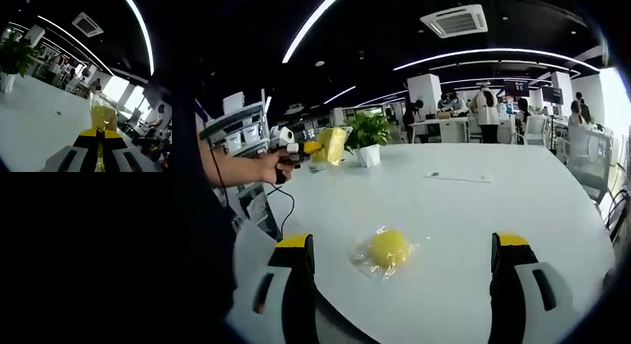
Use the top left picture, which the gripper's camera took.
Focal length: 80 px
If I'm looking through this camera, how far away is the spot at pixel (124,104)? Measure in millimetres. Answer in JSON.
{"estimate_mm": 3880}

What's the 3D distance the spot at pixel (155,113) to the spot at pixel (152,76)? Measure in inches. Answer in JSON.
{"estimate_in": 136.8}

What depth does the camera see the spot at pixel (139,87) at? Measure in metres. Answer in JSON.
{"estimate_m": 3.724}

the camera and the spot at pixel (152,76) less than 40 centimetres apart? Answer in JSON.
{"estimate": false}

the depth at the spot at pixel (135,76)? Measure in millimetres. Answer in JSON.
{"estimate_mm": 3410}

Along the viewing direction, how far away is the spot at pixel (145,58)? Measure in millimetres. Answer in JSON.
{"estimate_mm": 1980}

